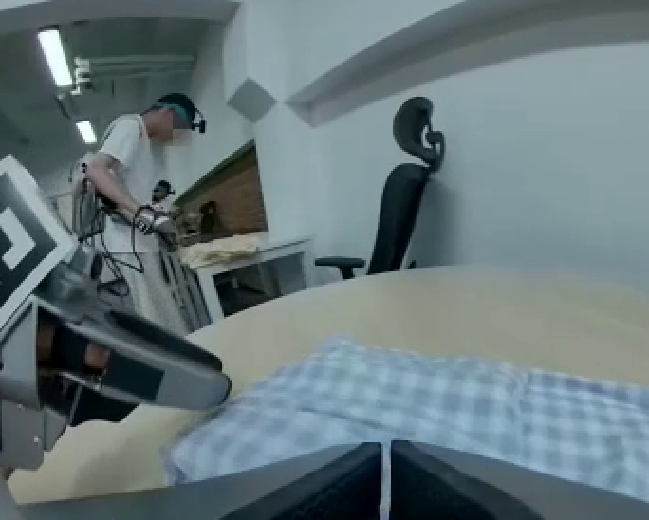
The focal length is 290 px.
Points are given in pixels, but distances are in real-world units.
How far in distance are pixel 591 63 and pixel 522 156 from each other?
1.109 ft

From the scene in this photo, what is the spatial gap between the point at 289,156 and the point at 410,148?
3.309ft

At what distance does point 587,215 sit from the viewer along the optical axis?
593 millimetres

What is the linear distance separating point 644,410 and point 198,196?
4515 millimetres

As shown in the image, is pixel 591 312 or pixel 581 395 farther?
pixel 591 312

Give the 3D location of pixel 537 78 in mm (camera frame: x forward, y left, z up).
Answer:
(636, -582, 559)

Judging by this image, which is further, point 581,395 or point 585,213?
point 585,213

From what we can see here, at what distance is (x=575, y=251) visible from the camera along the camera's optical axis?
0.63m

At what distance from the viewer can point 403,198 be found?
732mm

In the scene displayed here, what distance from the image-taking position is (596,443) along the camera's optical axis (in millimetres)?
111

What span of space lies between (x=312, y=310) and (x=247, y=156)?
2289 millimetres

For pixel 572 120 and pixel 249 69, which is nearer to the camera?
pixel 572 120

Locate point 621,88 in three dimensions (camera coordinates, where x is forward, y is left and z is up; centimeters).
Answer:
(45.2, -71.9, 48.8)

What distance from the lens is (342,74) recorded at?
47.72 inches

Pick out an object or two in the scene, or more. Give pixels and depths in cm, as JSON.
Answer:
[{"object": "pants", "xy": [604, 427], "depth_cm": 11.9}]

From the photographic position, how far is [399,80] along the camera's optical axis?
1.06 m

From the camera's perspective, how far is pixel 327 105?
1.45m

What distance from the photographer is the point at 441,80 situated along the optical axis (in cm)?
90.8
